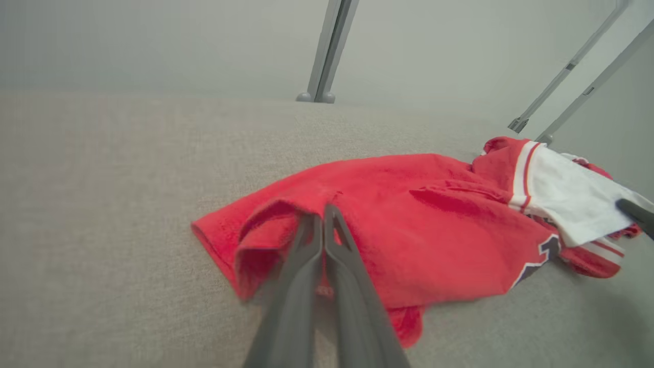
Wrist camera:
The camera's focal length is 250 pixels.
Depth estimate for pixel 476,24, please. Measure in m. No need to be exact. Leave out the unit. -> 0.68
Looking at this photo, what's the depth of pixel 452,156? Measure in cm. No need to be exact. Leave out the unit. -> 35
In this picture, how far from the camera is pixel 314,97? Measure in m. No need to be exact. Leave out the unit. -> 0.69
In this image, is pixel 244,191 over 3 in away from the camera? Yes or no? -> yes
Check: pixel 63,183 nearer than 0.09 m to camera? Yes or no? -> no
